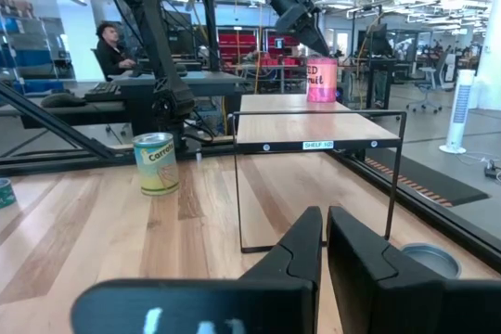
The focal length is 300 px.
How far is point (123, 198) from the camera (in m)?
0.532
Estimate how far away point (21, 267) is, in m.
0.360
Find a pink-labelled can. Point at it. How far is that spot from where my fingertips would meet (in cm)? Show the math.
Where the fingertips would meet: at (326, 221), depth ≈ 10.9 cm
Pink-labelled can: at (320, 80), depth ≈ 55.8 cm
Forward = object depth - fingertip depth = 55.8 - 10.9 = 44.9 cm
Right of the fingertips ≈ 3.3 cm
Down from the fingertips ≈ -18.3 cm
Total distance = √(forward² + right² + down²) = √(44.9² + 3.3² + (-18.3)²) = 48.6 cm
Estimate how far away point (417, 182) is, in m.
2.468
